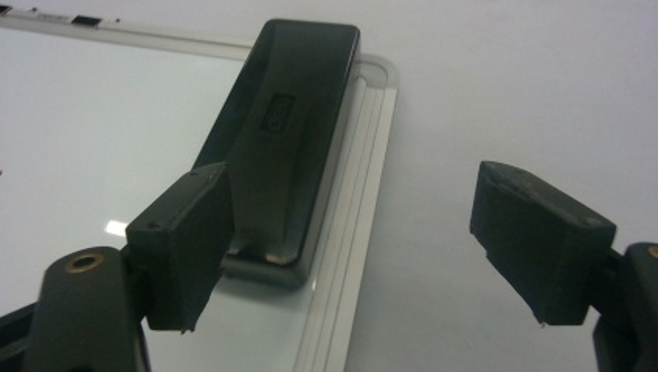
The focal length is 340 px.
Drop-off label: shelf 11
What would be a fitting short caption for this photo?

Black eraser on a whiteboard

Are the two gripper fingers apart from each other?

Yes, the gripper fingers are apart.

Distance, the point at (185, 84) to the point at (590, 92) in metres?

0.233m.

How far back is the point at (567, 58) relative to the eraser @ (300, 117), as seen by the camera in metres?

0.068m.

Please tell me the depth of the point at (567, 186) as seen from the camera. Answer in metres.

0.160m.

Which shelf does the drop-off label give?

Shelf 11

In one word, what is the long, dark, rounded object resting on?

Whiteboard

